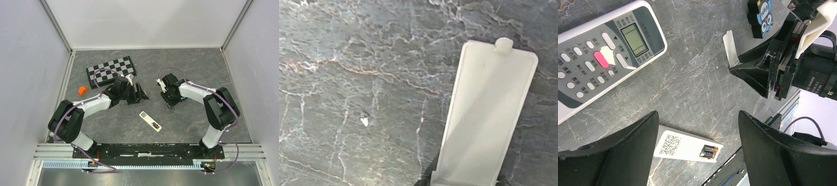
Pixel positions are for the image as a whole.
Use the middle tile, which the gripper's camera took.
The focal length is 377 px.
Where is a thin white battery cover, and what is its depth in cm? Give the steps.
Pixel: (487, 117)
Endpoints: (448, 108), (515, 124)
Span in pixels = √((515 − 448)² + (124 − 108)²) = 69 px
Actual span ≈ 2.4 cm
Distance from the camera = focal length × actual span ÷ span in pixels = 377 × 2.4 ÷ 69 = 13.1 cm
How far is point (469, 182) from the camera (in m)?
0.149
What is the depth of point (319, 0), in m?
0.108
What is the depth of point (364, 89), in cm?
12.6
